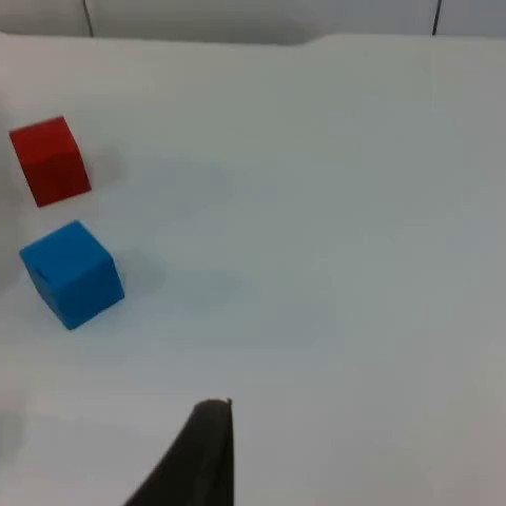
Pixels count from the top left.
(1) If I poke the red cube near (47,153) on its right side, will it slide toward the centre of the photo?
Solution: no
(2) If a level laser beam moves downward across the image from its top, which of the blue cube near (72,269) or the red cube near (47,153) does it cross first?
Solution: the red cube
